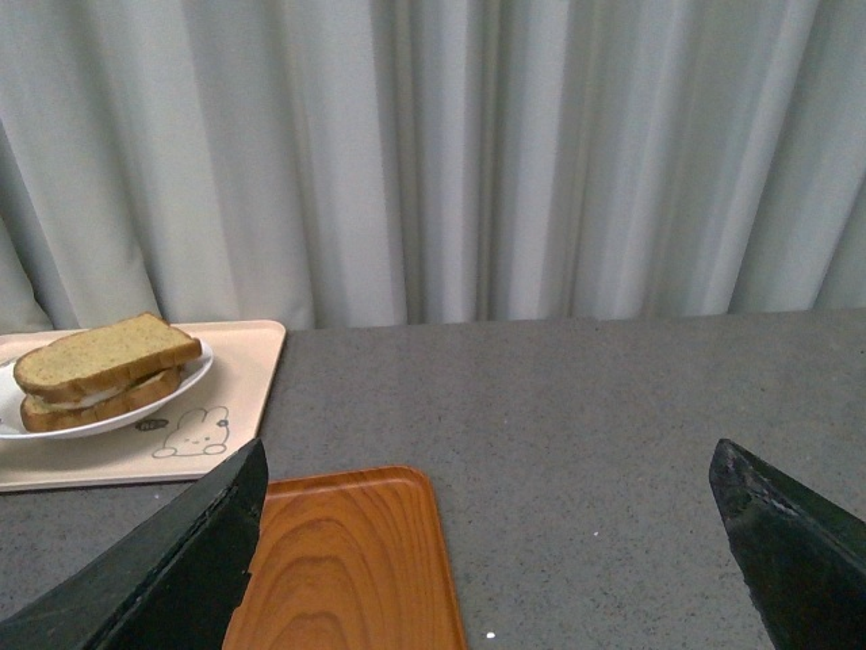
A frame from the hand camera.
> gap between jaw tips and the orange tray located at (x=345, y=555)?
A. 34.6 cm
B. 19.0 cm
A
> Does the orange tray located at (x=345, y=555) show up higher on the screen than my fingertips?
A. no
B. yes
A
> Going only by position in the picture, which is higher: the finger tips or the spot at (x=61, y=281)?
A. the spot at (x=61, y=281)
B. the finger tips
A
